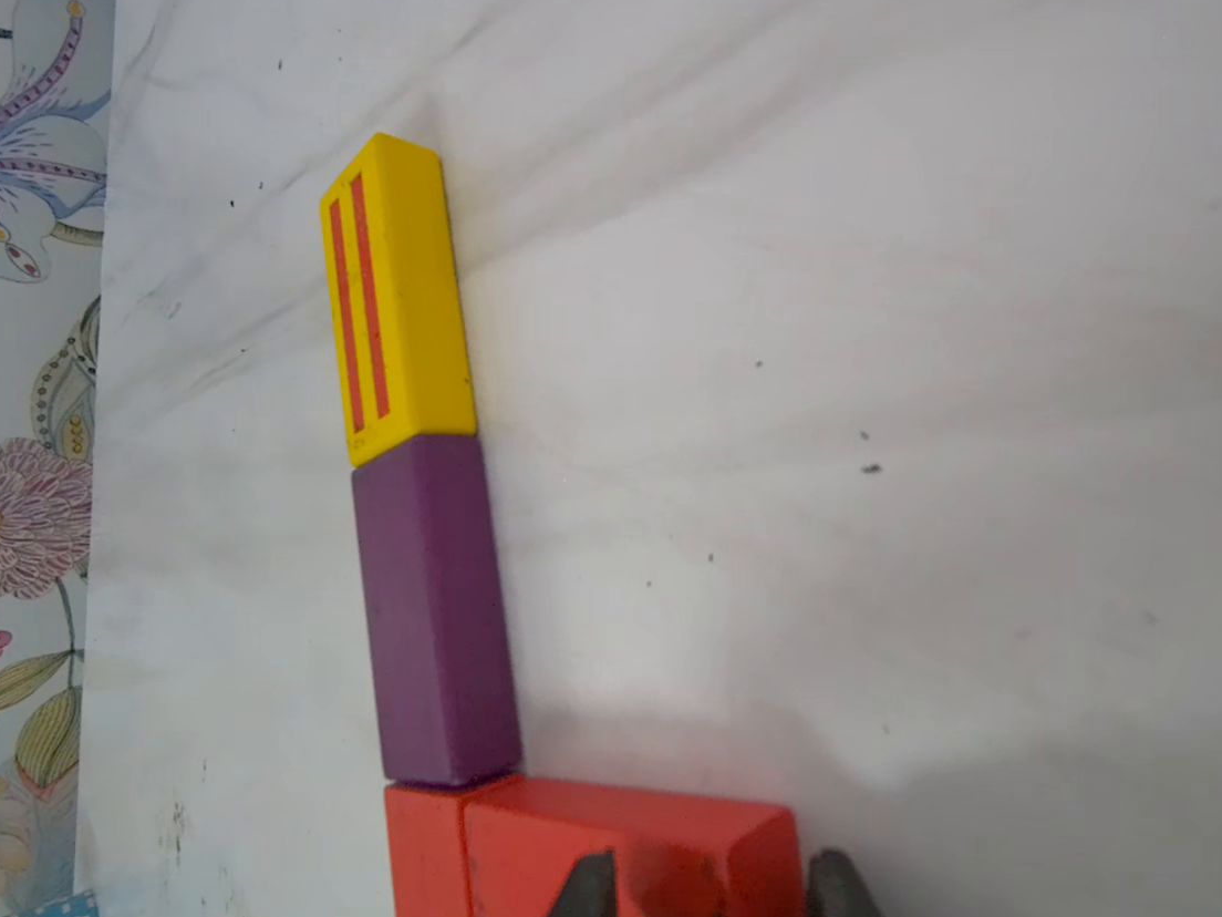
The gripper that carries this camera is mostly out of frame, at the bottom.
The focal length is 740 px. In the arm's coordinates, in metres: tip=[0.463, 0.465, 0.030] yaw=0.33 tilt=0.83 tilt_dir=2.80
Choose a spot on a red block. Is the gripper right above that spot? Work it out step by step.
Red block: at (693, 914)
Spot straight below the gripper: (710, 905)
Offset right in the picture ≈ 0.001 m
Offset up in the picture ≈ 0.001 m
Picture right, in the arm's axes = (cos(yaw), sin(yaw)) = (cos(0.33), sin(0.33)) = (0.946, 0.324)
Picture up, in the arm's axes = (-sin(yaw), cos(yaw)) = (-0.324, 0.946)
Move = offset right * picture right + offset up * picture up = 0.001 * (0.946, 0.324) + 0.001 * (-0.324, 0.946) = (0.001, 0.001) m
Target = tip + move = (0.463, 0.465) + (0.001, 0.001) = (0.464, 0.466) m
Distance to move = sqrt(0.001^2 + 0.001^2) = 0.001 m
Lined up (within 0.02 m)? 0.001 < 0.02, so yes
